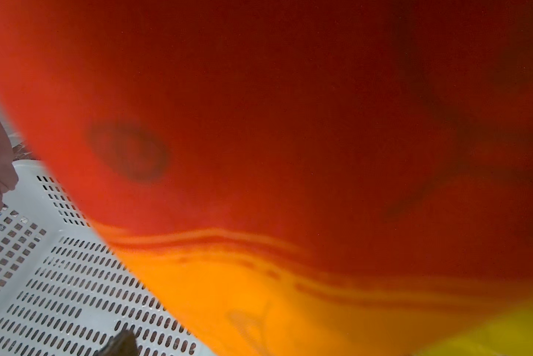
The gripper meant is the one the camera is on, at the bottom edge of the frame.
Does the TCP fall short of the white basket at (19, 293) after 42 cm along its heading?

no

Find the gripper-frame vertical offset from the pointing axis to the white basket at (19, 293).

16.3 cm down

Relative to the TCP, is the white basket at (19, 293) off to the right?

no

